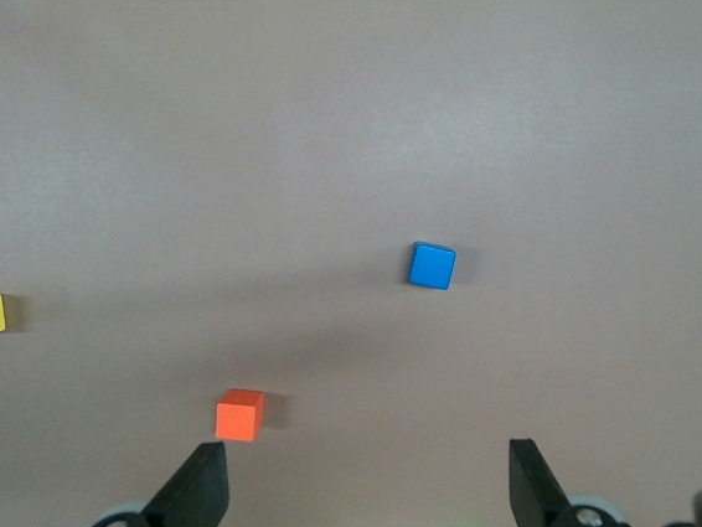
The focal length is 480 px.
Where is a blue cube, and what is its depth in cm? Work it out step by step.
Position in the image: (432, 265)
Edges: (411, 262), (452, 270)
Span in the image = √((452 - 411)² + (270 - 262)²) = 42 px
True span ≈ 5.3 cm
Depth = focal length × true span / span in the image = 480 × 5.3 / 42 = 60.6 cm
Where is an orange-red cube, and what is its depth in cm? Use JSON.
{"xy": [239, 414], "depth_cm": 62.4}
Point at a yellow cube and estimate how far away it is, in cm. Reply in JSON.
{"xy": [0, 316], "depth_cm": 63.8}
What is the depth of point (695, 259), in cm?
65.3
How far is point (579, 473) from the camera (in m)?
0.703
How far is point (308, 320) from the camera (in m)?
0.656
